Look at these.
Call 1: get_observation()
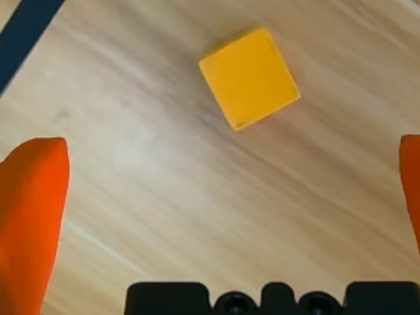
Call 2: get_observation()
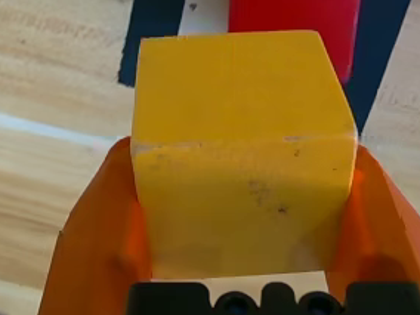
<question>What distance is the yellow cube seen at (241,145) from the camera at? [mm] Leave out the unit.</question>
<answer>112</answer>
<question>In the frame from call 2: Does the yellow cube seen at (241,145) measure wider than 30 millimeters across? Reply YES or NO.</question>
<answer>YES</answer>
